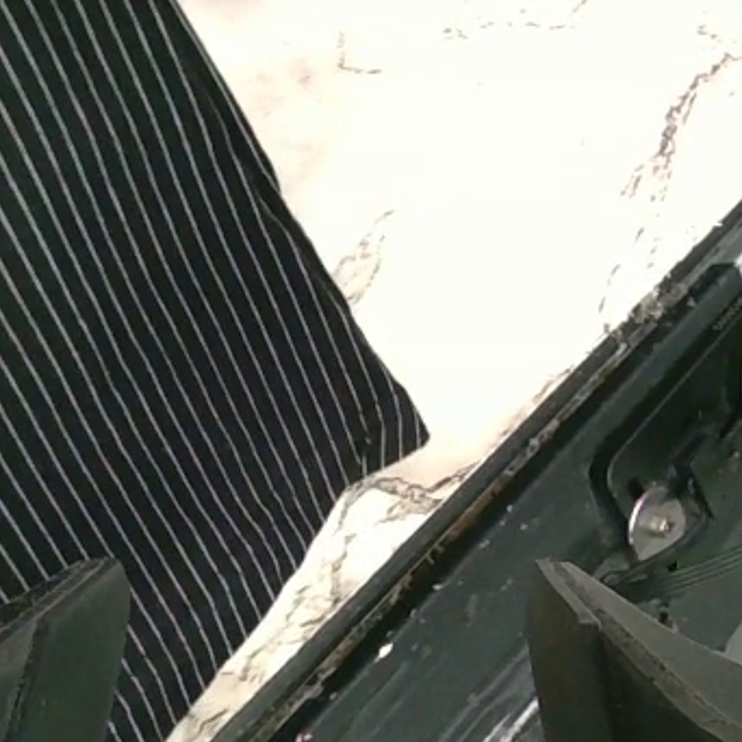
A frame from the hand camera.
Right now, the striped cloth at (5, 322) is 9.7 cm from the gripper tips.
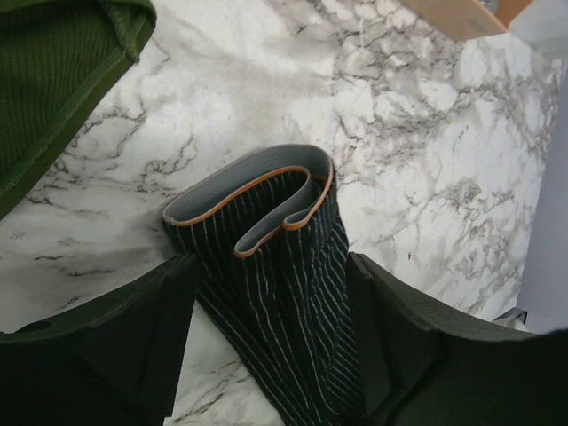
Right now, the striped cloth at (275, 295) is 3.9 cm from the gripper tips.
